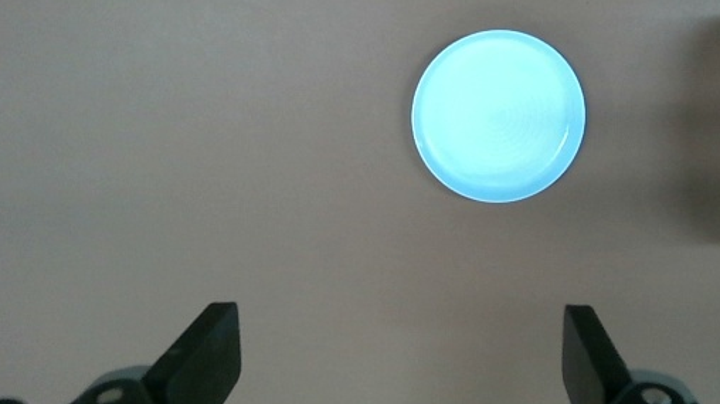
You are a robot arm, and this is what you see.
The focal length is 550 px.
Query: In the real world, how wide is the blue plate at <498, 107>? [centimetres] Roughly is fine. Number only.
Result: 18
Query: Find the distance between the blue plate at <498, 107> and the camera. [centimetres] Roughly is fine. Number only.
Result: 60
